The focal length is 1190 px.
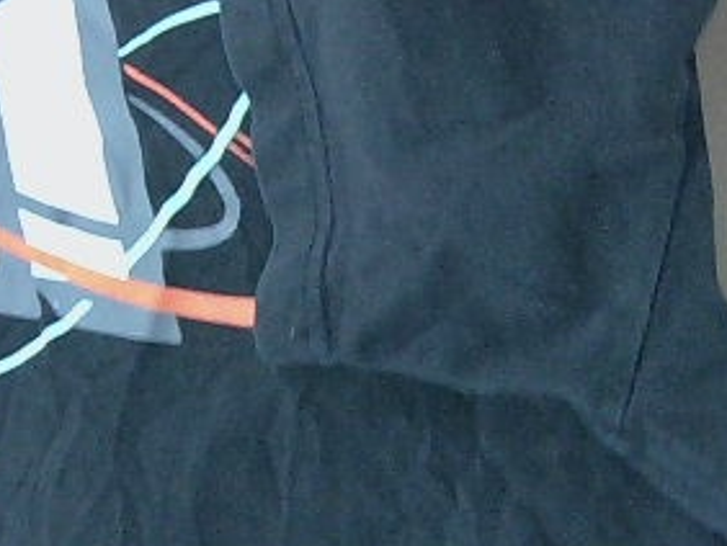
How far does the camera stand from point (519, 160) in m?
0.308

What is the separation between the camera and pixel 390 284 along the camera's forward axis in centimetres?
31.2

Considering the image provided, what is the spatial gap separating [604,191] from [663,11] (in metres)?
0.051

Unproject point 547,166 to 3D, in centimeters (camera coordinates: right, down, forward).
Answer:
(4.8, -2.8, 30.7)

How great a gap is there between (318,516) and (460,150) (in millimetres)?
106

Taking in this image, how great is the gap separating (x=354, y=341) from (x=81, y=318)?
0.101 metres

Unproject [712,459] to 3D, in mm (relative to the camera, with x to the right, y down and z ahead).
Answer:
(81, 44, 275)

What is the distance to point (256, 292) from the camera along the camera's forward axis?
342mm

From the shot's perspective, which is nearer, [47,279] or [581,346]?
[581,346]

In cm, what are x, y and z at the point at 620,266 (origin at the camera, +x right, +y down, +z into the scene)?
(6.4, -0.2, 29.4)

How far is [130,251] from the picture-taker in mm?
364

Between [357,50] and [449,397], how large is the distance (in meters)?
0.098

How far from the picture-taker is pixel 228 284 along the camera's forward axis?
348 millimetres

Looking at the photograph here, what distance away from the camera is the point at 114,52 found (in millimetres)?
381

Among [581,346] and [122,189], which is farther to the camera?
[122,189]

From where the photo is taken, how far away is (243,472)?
13.34 inches

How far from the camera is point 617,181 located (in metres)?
0.303

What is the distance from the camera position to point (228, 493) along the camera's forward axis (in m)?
0.340

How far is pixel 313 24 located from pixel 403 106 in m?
0.037

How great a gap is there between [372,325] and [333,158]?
4.9cm
